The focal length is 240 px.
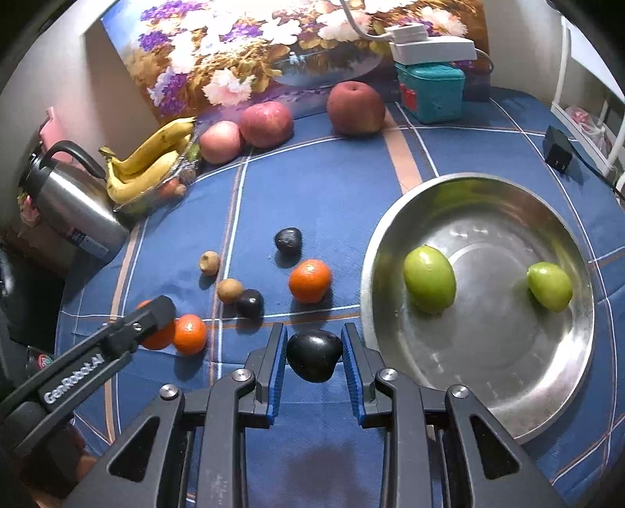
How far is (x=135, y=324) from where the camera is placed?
104 millimetres

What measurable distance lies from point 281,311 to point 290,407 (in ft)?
0.284

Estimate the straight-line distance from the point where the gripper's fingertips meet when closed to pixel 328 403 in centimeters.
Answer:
8.2

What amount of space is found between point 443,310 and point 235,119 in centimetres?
40.4

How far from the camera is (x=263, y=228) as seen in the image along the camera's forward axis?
0.258 m

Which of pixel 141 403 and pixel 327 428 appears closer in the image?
pixel 327 428

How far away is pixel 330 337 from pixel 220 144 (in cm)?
32.2

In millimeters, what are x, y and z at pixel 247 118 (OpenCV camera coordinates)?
(-90, -212, 282)

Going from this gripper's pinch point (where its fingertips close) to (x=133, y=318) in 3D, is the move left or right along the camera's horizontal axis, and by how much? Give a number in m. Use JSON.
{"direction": "left", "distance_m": 0.102}

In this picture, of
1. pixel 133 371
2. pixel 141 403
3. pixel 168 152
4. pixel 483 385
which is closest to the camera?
pixel 483 385

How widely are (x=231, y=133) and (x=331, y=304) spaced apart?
0.286 meters

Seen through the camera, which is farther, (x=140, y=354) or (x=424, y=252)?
(x=140, y=354)

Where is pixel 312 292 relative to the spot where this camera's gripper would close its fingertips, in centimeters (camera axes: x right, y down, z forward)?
(0.0, -1.8, 5.7)

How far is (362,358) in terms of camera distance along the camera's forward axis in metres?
0.090

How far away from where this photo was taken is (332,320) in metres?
0.197

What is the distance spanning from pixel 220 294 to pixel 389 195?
0.195 metres

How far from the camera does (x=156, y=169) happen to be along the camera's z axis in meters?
0.289

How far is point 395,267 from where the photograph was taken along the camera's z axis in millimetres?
188

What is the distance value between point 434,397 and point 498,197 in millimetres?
211

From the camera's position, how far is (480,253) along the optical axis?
0.593 ft

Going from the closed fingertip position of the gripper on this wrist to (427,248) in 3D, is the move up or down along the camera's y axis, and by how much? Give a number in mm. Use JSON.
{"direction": "up", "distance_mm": 51}

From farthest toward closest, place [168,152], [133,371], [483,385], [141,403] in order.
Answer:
1. [168,152]
2. [133,371]
3. [141,403]
4. [483,385]

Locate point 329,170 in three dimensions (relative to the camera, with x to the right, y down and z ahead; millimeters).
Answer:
(21, -116, 266)

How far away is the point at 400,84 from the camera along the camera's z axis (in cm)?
25.1

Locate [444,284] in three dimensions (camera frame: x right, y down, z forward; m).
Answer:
(0.094, 0.011, 0.150)

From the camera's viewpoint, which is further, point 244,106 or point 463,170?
point 244,106

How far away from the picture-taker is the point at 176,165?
28.1 centimetres
